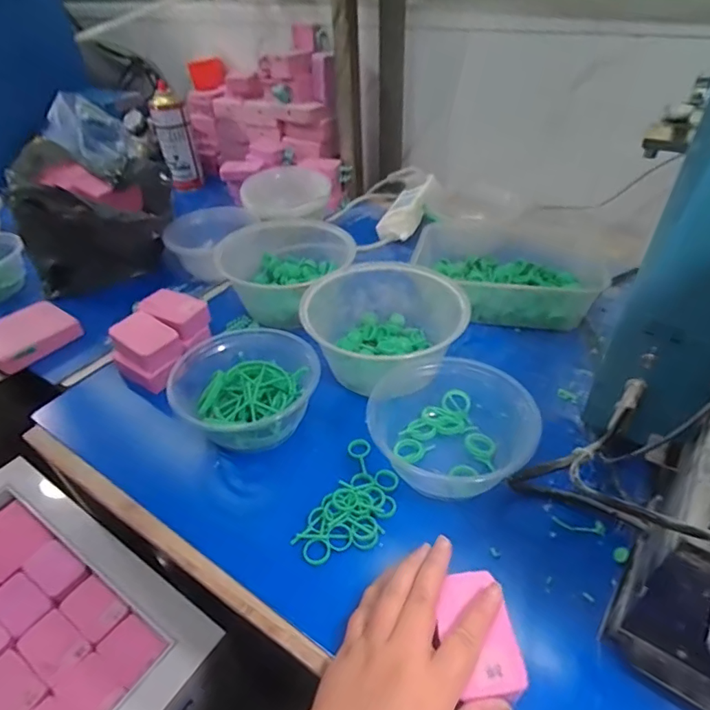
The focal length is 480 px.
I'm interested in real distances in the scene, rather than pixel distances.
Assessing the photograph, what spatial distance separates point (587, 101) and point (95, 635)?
916 mm

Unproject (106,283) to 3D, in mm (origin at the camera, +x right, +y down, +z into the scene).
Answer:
(-360, -102, 694)

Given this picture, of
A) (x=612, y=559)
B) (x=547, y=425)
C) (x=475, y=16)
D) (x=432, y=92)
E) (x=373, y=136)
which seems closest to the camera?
(x=612, y=559)

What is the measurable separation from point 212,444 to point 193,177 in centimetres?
68.3

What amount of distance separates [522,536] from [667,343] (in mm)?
181

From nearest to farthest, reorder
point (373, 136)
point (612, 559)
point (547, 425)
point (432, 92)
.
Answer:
point (612, 559) < point (547, 425) < point (432, 92) < point (373, 136)

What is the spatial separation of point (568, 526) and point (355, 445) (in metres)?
0.187

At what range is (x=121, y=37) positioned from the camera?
0.963m

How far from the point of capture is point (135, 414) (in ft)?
1.620

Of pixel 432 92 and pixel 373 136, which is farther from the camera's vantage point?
pixel 373 136

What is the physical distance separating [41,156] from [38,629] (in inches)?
25.68

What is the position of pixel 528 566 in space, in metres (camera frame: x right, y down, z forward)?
(0.128, 0.158, 0.350)

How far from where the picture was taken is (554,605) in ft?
1.077

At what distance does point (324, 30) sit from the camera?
79.4 cm

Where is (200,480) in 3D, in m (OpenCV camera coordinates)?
(-0.153, 0.125, 0.467)

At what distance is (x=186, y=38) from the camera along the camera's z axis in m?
1.029

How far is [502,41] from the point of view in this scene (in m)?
0.718

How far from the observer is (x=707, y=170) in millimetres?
285

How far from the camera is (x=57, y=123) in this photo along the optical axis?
77.7 cm

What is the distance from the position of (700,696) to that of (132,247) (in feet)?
2.407

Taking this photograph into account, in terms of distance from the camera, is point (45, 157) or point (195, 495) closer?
point (195, 495)

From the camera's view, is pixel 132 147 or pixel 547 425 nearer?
pixel 547 425

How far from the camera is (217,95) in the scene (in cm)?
94.0
